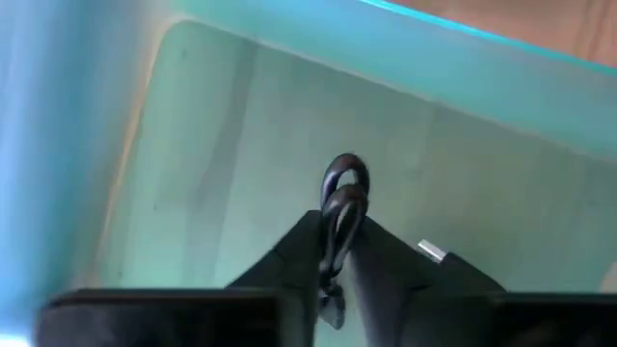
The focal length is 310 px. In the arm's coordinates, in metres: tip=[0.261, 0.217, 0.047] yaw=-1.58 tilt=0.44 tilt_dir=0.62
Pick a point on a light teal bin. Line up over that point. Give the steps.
Light teal bin: at (472, 114)
Where the gripper would land: (339, 230)
Error right in the image: about 0.052 m
Error up in the image: about 0.045 m
Image right, in the arm's axes = (cos(yaw), sin(yaw)) = (cos(-1.58), sin(-1.58)) = (-0.009, -1.000)
Image up, in the arm's axes = (-sin(yaw), cos(yaw)) = (1.000, -0.009)
Move = error right * image right + error up * image up = 0.052 * (-0.009, -1.000) + 0.045 * (1.000, -0.009) = (0.045, -0.052) m
Target = tip + move = (0.261, 0.217) + (0.045, -0.052) = (0.306, 0.165) m
Distance to move = sqrt(0.045^2 + (-0.052)^2) = 0.069 m
Lined up already (within 0.02 m)? 0.069 >= 0.02, so no
